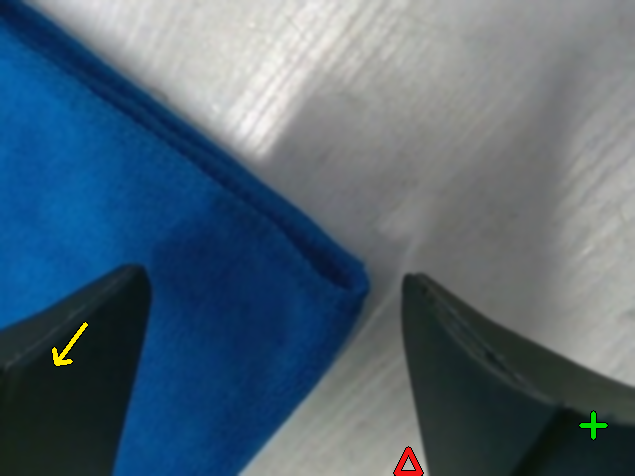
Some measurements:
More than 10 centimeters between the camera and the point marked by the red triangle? yep
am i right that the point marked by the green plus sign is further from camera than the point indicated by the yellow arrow nope
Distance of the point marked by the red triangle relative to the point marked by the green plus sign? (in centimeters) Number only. 13.0
